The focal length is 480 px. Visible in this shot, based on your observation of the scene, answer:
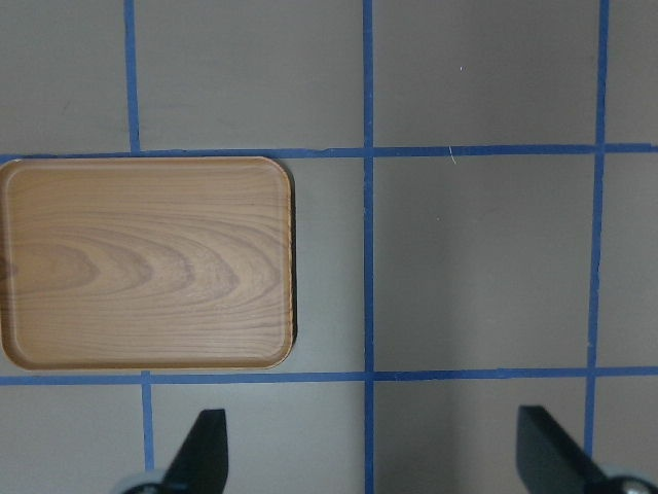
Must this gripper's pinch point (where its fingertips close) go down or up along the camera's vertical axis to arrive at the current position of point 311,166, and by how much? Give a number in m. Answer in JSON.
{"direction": "up", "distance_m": 0.144}

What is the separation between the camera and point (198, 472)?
0.119 metres

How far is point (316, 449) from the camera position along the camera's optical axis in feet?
1.730

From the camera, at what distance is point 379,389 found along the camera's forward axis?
0.522 meters

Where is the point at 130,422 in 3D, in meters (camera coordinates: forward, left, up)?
(0.523, 0.221, -0.191)

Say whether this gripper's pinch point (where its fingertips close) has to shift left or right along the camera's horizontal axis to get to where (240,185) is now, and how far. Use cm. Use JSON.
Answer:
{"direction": "left", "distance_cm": 10.9}

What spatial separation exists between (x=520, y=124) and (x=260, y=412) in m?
0.414

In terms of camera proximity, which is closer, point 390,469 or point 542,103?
point 542,103

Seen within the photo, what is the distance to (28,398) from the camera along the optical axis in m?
0.520

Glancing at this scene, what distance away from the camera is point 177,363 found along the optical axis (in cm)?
51.7

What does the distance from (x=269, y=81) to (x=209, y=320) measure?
259 millimetres

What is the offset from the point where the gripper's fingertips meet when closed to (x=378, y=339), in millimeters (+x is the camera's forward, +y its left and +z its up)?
(356, -39, -40)

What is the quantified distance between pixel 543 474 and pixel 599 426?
0.483 meters

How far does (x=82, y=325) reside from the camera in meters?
0.512

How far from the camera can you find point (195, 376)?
1.702ft

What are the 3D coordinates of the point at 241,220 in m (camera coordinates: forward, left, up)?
(0.503, 0.096, 0.030)

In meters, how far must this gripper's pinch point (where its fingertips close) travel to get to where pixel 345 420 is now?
0.387

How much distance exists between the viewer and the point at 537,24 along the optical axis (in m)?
0.488

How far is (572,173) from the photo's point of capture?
502mm

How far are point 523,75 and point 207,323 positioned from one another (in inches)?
16.63

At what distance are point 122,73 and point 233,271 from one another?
233 millimetres

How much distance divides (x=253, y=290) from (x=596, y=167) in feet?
1.265

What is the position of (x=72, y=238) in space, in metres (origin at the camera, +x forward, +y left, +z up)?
(0.504, 0.274, 0.011)

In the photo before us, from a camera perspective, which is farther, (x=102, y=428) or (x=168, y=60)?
(x=102, y=428)

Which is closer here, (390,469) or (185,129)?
(185,129)
